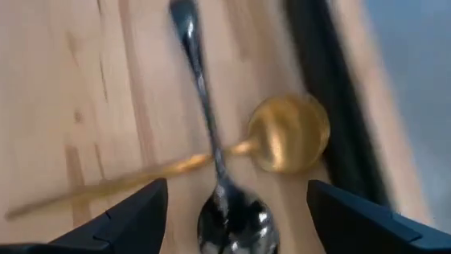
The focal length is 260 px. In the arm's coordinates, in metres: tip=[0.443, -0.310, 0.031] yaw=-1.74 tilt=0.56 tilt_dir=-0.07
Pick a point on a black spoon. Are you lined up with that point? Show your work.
Black spoon: pixel (235, 229)
Where the gripper would land: (243, 190)
Gap right in the picture ≈ -0.004 m
Gap up in the picture ≈ -0.018 m
Picture right, in the arm's axes = (cos(yaw), sin(yaw)) = (cos(-1.74), sin(-1.74)) = (-0.168, -0.986)
Picture up, in the arm's axes = (-sin(yaw), cos(yaw)) = (0.986, -0.168)
Move = gap right × picture right + gap up × picture up = -0.004 × (-0.168, -0.986) + (-0.018) × (0.986, -0.168) = (-0.017, 0.007) m
Goal = tip + move = (0.443, -0.310) + (-0.017, 0.007) = (0.426, -0.303) m
Distance to move = √((-0.017)² + 0.007²) = 0.018 m
Lined up (within 0.02 m)? 0.018 < 0.02, so yes
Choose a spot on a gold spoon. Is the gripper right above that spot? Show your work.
Gold spoon: pixel (287, 137)
Where the gripper would land: (243, 190)
Gap right in the picture ≈ 0.021 m
Gap up in the picture ≈ 0.025 m
Picture right, in the arm's axes = (cos(yaw), sin(yaw)) = (cos(-1.74), sin(-1.74)) = (-0.168, -0.986)
Picture up, in the arm's axes = (-sin(yaw), cos(yaw)) = (0.986, -0.168)
Move = gap right × picture right + gap up × picture up = 0.021 × (-0.168, -0.986) + 0.025 × (0.986, -0.168) = (0.021, -0.025) m
Goal = tip + move = (0.443, -0.310) + (0.021, -0.025) = (0.464, -0.335) m
Distance to move = √(0.021² + (-0.025)²) = 0.033 m
Lined up (within 0.02 m)? 0.033 ≥ 0.02, so no
